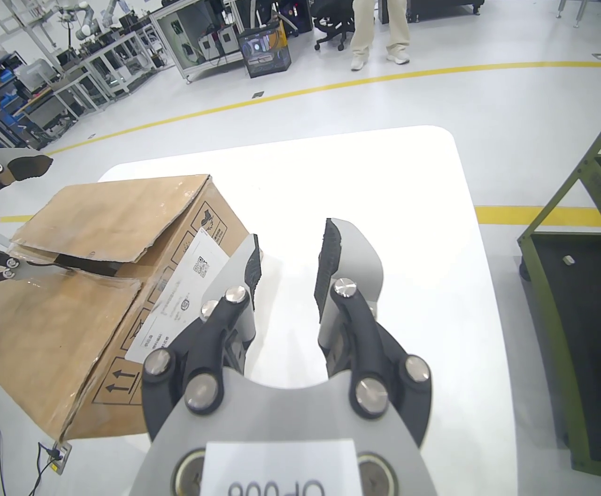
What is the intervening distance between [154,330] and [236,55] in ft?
11.294

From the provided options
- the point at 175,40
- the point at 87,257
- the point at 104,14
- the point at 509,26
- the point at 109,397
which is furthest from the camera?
the point at 104,14

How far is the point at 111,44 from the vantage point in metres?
3.208

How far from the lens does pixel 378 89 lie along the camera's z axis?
5.547 ft

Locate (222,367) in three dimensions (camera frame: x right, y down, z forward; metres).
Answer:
(-0.020, 0.037, 0.064)

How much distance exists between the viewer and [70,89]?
336.3cm

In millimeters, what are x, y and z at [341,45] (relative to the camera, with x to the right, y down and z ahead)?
(517, -2063, 2291)

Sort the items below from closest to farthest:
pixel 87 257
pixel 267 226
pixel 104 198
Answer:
pixel 87 257, pixel 104 198, pixel 267 226

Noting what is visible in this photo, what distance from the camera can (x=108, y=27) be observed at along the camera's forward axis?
10.610 feet

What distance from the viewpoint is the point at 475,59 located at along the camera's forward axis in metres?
1.613

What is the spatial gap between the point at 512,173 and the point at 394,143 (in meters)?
1.028

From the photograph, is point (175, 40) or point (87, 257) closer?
point (87, 257)

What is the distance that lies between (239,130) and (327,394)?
6.902 feet

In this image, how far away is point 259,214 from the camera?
41.2cm

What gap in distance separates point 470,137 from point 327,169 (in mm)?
1263

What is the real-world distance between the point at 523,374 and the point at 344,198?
815mm

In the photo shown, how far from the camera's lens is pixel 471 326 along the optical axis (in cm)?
23.0

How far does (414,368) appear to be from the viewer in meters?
0.064

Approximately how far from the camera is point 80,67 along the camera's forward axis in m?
3.227

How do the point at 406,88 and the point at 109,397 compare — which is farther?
the point at 406,88

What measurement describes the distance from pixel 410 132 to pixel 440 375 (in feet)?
1.347

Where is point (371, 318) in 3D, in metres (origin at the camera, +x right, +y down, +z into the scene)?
(0.027, 0.027, 0.076)
